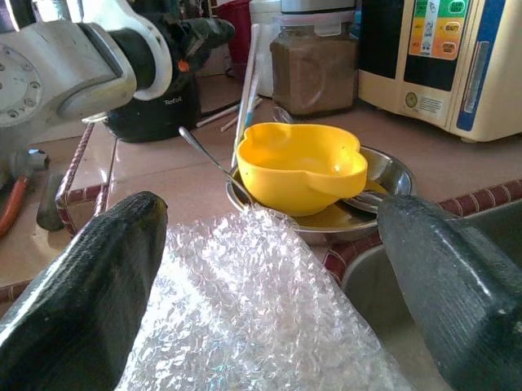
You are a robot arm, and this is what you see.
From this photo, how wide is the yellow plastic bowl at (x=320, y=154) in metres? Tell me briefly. I'd estimate 0.100 m.
